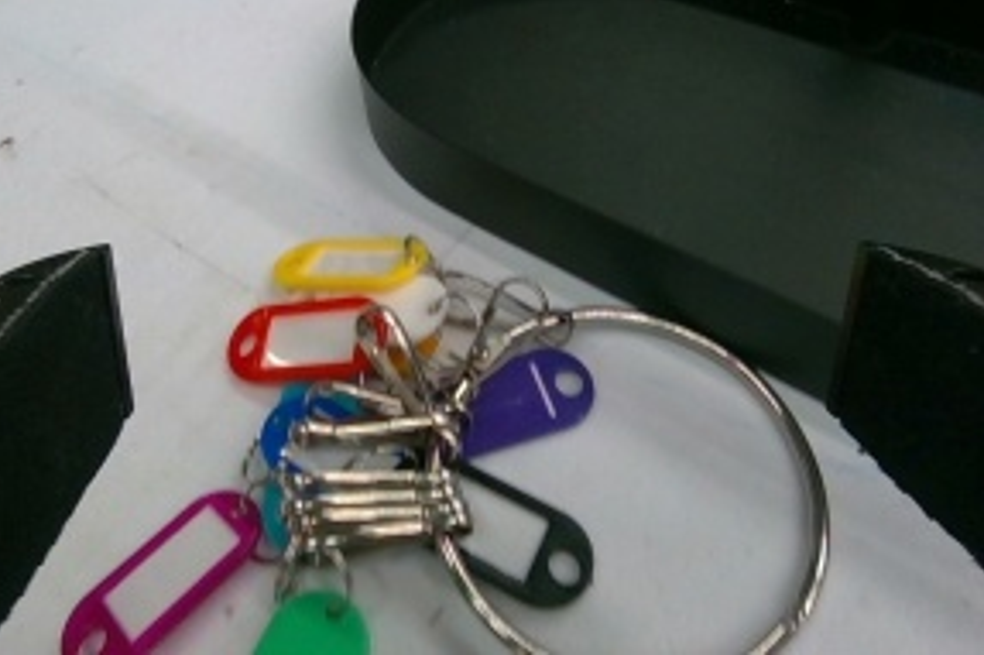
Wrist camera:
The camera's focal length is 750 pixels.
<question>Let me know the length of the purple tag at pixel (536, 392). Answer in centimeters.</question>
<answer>3.2</answer>
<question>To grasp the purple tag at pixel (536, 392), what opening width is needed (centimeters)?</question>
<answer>1.9</answer>
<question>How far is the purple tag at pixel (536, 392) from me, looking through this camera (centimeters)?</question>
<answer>18.2</answer>
